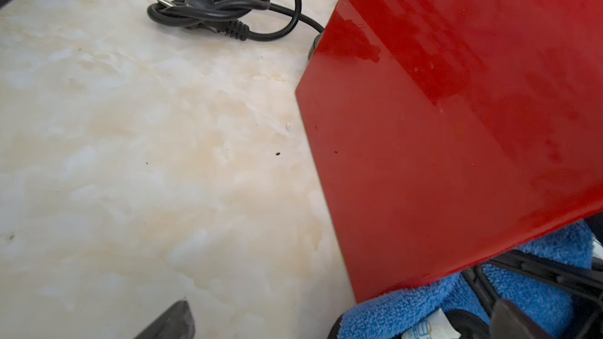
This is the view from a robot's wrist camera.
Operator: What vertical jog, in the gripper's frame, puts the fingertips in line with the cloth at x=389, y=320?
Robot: 5.2 centimetres down relative to the gripper axis.
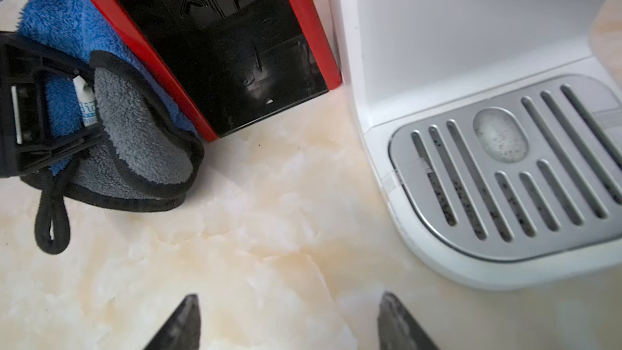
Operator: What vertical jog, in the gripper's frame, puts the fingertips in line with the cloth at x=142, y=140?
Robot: 1.4 centimetres up relative to the gripper axis.
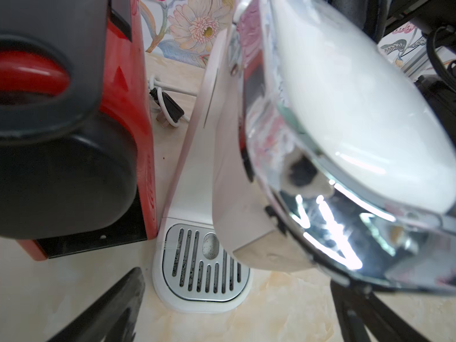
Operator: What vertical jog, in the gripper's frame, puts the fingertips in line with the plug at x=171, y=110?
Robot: 2.3 centimetres up relative to the gripper axis.
